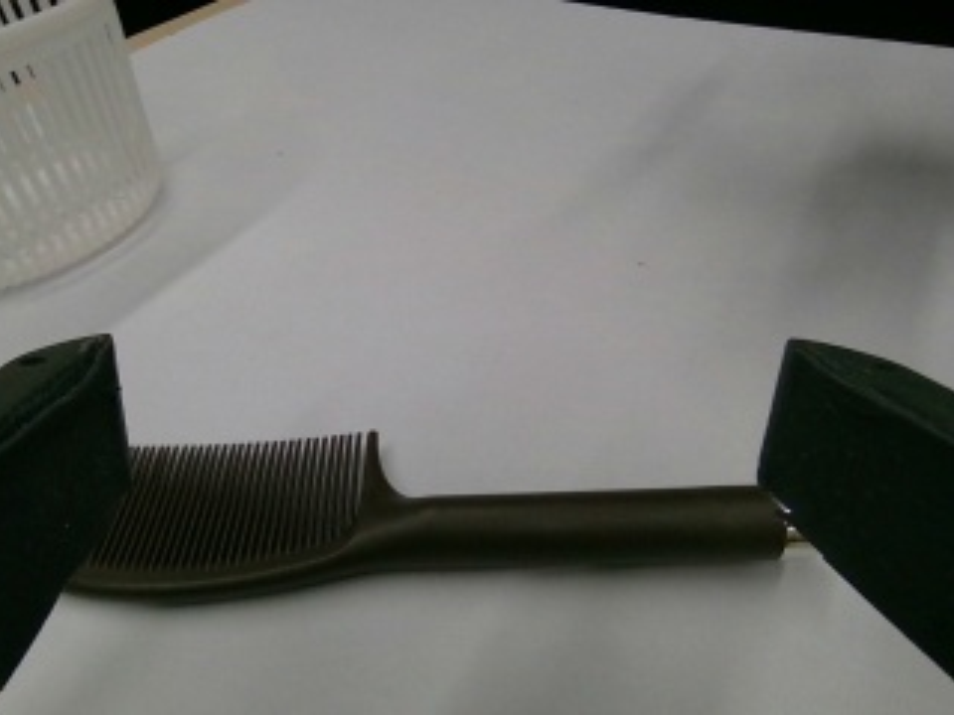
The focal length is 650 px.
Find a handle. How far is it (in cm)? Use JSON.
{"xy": [705, 525], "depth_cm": 16.2}
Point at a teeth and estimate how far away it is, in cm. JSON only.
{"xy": [231, 504], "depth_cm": 19.0}
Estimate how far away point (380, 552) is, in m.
0.171
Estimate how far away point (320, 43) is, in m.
0.453
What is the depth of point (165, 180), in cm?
32.9
